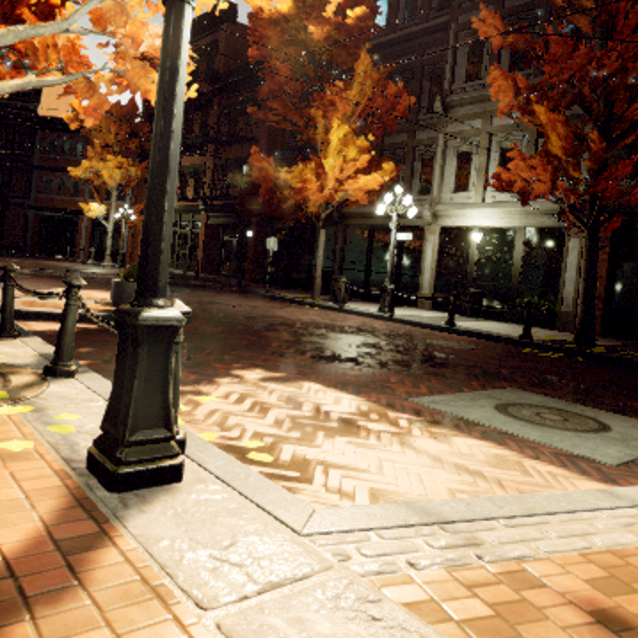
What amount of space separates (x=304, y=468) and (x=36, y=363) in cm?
296

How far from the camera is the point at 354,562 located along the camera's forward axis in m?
2.37

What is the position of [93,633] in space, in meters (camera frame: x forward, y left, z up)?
(1.78, 0.69, -0.95)

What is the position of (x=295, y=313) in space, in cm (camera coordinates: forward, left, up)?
(1502, 65, 19)

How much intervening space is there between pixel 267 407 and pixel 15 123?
41.5 m

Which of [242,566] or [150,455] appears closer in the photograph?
[242,566]

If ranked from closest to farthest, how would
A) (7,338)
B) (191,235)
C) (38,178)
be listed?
(7,338) → (191,235) → (38,178)

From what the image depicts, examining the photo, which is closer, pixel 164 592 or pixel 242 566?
pixel 164 592

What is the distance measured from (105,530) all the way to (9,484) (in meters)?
0.67

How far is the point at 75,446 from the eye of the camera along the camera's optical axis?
10.6ft

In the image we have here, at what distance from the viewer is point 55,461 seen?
3058 mm

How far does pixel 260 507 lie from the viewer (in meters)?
2.75

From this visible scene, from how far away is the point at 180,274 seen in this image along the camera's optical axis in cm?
2904

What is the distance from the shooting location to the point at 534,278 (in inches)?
685

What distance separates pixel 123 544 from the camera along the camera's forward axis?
7.57 feet

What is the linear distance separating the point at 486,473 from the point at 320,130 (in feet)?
50.1

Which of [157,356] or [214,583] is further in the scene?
[157,356]

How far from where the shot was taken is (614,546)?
283cm

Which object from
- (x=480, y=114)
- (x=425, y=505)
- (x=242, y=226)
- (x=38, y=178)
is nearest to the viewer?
(x=425, y=505)

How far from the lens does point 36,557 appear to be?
2137 millimetres

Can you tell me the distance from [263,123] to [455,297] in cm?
1679

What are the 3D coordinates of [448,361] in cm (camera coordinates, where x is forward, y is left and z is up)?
(927, -204, -64)

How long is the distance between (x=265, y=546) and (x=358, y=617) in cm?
53
